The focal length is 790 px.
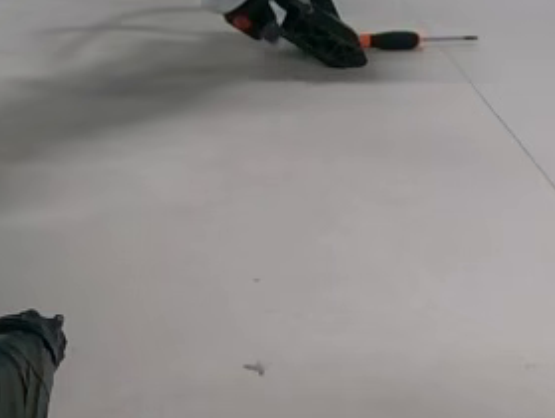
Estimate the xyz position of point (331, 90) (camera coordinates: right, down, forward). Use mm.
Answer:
(32, -72, 493)

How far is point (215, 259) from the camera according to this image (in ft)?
1.167

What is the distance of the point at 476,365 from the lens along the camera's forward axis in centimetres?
33.1

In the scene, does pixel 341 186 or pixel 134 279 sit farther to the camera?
pixel 341 186

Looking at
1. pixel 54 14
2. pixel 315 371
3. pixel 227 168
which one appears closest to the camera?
pixel 315 371

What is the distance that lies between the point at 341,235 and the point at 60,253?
134 millimetres

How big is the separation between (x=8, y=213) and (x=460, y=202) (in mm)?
233

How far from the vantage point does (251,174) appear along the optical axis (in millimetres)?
413

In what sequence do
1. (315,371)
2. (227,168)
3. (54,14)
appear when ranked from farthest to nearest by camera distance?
(54,14) > (227,168) > (315,371)

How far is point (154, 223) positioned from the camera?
1.207 ft

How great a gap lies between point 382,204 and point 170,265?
0.125 metres

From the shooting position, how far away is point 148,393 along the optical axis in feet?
0.947

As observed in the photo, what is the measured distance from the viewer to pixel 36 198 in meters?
0.368

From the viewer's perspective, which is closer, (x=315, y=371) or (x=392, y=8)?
(x=315, y=371)

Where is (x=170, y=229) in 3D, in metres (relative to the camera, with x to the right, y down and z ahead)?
(-0.051, 0.010, 0.367)

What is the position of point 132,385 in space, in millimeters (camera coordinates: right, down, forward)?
(-55, 67, 290)

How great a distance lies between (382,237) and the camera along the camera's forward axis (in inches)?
15.34

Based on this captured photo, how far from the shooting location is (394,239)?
0.390 metres

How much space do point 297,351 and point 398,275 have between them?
75mm

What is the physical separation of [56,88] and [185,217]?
0.417 ft

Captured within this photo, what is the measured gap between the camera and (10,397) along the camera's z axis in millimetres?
81

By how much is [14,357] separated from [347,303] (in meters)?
0.270
